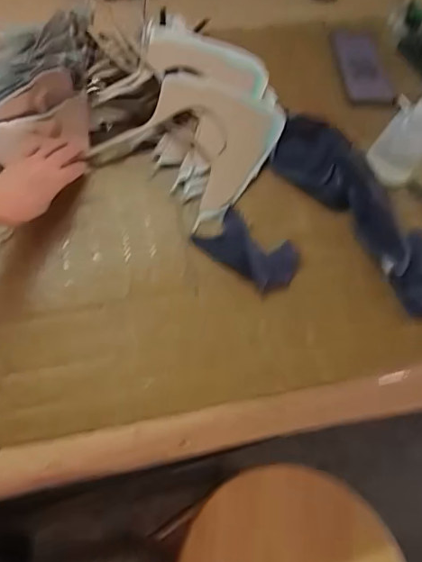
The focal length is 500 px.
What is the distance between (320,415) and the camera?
0.634m

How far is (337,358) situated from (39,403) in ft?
1.120

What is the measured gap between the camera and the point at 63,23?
2.067ft

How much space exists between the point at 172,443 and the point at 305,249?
0.293 m

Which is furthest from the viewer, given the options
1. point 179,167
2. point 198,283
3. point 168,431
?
point 179,167

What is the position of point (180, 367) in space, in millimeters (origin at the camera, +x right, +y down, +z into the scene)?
(-39, 93, 576)

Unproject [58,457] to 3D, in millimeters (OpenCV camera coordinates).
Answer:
(-159, 177, 513)

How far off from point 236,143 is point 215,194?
8.9 cm

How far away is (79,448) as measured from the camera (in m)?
0.517

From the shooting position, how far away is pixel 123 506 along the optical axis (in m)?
1.224

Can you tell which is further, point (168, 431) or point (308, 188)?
point (308, 188)

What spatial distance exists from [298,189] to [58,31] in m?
0.390

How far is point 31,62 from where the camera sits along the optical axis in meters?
0.647

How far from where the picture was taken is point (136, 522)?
122.4 centimetres

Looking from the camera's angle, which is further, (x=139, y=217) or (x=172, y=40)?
(x=172, y=40)

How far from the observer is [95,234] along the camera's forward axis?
63.5cm

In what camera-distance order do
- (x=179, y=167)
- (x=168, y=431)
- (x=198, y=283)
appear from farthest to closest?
(x=179, y=167), (x=198, y=283), (x=168, y=431)

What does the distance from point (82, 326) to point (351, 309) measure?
32.8 cm

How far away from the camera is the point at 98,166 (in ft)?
2.210

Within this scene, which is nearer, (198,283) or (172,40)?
(198,283)

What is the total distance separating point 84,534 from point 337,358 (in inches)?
34.67

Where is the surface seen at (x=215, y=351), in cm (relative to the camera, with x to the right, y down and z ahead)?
(0.0, 7.7, 58.9)

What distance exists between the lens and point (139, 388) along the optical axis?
0.557 m
